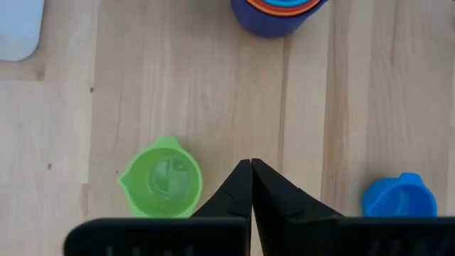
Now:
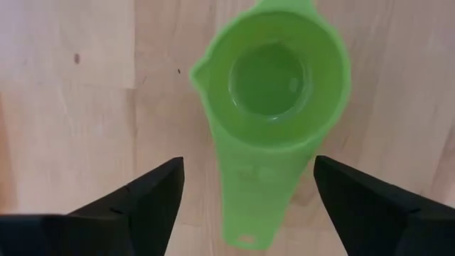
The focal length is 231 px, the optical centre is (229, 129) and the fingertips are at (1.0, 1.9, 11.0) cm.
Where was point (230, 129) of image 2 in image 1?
[143, 208]
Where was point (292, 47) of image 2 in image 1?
[180, 158]
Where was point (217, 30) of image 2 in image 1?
[140, 146]
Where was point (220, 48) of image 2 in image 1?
[137, 163]
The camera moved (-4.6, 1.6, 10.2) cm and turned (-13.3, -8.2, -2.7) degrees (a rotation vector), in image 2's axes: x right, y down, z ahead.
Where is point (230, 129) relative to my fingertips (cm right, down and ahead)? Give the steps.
In image 1: (143, 208)
Lens distortion: small
Without the rotation = (143, 208) rotated by (13.3, 8.2, 2.7) degrees = (180, 147)
Shift in x = 180 - 230 = -50 px
Pixels from centre = 180 - 229 = -49 px
Depth = (focal length * move right - pixels from centre * move ahead) / shift = (231 * (-4.6) - (-49) * 10.2) / (-50) = (-1062.6 - (-499.8)) / (-50) = -562.8 / (-50) = 11.3 cm
Right of the camera = (x - centre x) * depth / focal length = (230 - 229) * 11.3 / 231 = 0.0 cm
Down from the camera = (y - centre y) * depth / focal length = (129 - 129) * 11.3 / 231 = 0.0 cm
Offset = (right, down, depth) - fingertips = (0.0, 0.0, 11.3) - (1.0, 1.9, 11.0) = (-1.0, -1.9, 0.3) cm
Is that point where the fingertips would close? maybe
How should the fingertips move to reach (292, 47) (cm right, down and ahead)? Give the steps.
In image 1: (180, 158)
Lens distortion: small
Without the rotation = (180, 158) rotated by (13.3, 8.2, 2.7) degrees = (214, 102)
Shift in x = 214 - 292 = -78 px
Pixels from centre = 214 - 229 = -15 px
Depth = (focal length * move right - pixels from centre * move ahead) / shift = (231 * (-4.6) - (-15) * 10.2) / (-78) = (-1062.6 - (-153)) / (-78) = -909.6 / (-78) = 11.7 cm
Right of the camera = (x - centre x) * depth / focal length = (292 - 229) * 11.7 / 231 = 3.2 cm
Down from the camera = (y - centre y) * depth / focal length = (47 - 129) * 11.7 / 231 = -4.2 cm
Offset = (right, down, depth) - fingertips = (3.2, -4.2, 11.7) - (1.0, 1.9, 11.0) = (2.2, -6.1, 0.7) cm
Is that point where the fingertips would close? no
